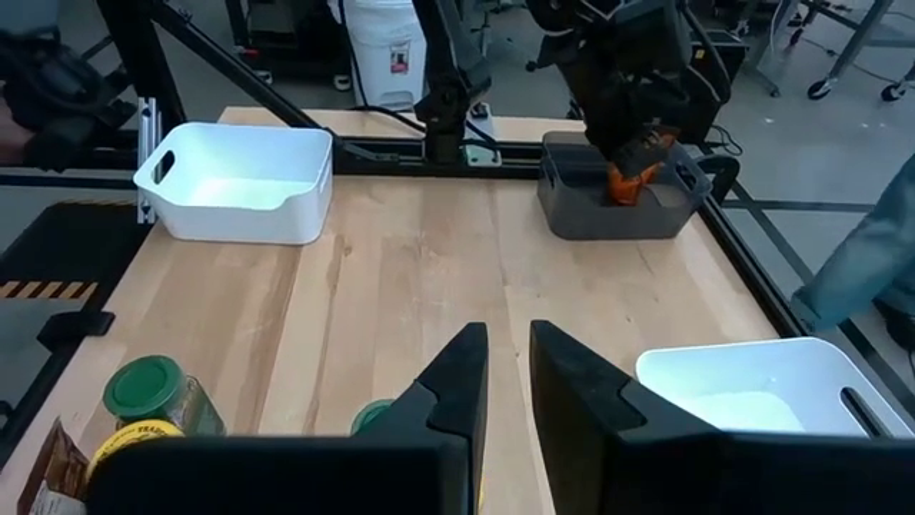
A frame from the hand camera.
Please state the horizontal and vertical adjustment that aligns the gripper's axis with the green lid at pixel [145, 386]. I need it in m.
Aligning the claw with the green lid at pixel [145, 386] in the gripper's own frame takes 0.216 m to the left and 0.127 m down.
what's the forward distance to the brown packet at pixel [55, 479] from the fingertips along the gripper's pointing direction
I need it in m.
0.110 m from the fingertips.
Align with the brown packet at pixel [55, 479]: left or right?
Easy: left.
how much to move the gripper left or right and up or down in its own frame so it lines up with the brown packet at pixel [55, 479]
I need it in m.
Shift 0.247 m to the left and 0.159 m down.
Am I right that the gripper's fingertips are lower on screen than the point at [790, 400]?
No.
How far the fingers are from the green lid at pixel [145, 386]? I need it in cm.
Estimated at 29.5 cm.
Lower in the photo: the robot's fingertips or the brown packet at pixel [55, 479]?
The brown packet at pixel [55, 479] is lower in the photo.
